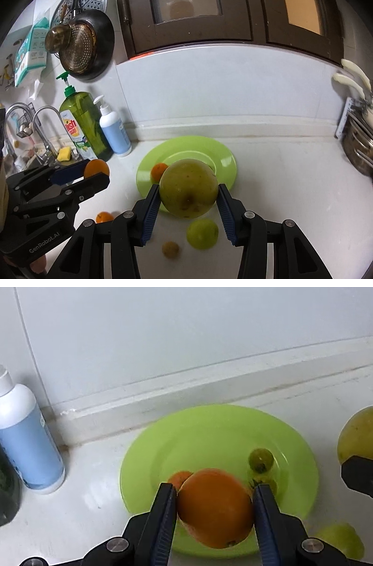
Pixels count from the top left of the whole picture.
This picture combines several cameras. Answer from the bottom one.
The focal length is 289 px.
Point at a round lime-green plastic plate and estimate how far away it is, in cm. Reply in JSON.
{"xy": [218, 428], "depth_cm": 37.8}
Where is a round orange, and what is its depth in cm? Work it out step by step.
Pixel: (215, 508)
Opposite edges: (186, 527), (246, 488)
Apparent size = √((246 - 186)² + (527 - 488)²) = 72 px
Physical size ≈ 2.9 cm
Distance from the camera = focal length × physical size / apparent size = 289 × 2.9 / 72 = 11.6 cm
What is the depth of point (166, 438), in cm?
35.7
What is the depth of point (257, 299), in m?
0.375
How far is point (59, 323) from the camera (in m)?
0.284
